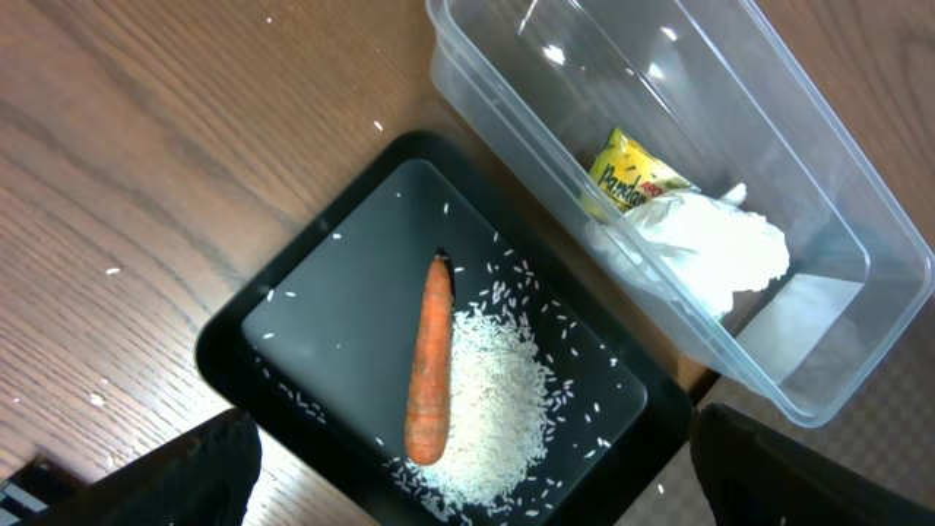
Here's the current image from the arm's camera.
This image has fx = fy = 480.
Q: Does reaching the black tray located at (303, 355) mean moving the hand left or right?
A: left
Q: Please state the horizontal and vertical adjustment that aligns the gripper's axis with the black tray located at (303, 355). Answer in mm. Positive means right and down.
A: -104, 110
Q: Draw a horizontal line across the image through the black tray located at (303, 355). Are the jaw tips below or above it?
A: below
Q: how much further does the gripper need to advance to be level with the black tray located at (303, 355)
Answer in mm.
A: 169
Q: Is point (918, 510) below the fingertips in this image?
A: yes
